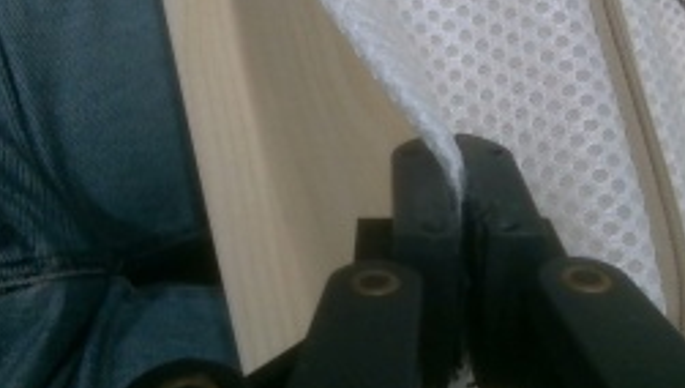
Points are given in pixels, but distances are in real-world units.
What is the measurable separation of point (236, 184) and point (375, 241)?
0.091 meters

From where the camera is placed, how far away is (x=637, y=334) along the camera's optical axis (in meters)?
0.061

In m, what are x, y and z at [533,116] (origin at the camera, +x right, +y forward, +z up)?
(0.037, 0.110, 0.015)

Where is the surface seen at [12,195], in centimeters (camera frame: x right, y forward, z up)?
(-12.9, 24.3, 0.0)

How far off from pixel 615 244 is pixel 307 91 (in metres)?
0.097

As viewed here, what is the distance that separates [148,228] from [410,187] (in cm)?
21.4

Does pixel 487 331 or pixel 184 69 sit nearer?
pixel 487 331

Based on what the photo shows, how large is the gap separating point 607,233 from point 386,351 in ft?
0.206

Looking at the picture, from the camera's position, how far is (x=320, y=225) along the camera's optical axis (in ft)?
0.552

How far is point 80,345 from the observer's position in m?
0.248

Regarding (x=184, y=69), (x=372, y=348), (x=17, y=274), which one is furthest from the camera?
(x=17, y=274)

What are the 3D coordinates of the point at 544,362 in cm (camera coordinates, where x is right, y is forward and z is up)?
(2.4, 7.0, -2.0)

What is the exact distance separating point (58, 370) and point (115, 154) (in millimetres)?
86

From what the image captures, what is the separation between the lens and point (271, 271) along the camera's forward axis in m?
0.168

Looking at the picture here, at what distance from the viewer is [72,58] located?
0.243 m

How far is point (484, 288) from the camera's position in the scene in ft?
0.263

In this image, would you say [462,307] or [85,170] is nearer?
[462,307]

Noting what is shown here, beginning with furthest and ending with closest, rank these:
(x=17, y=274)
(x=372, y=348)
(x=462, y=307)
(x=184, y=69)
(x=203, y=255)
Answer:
(x=203, y=255)
(x=17, y=274)
(x=184, y=69)
(x=462, y=307)
(x=372, y=348)

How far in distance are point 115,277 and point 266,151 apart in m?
0.144

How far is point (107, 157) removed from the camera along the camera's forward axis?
25.6 cm

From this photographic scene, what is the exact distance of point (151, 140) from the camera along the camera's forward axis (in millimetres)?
258

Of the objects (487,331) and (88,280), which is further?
(88,280)

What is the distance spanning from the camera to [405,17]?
117 mm
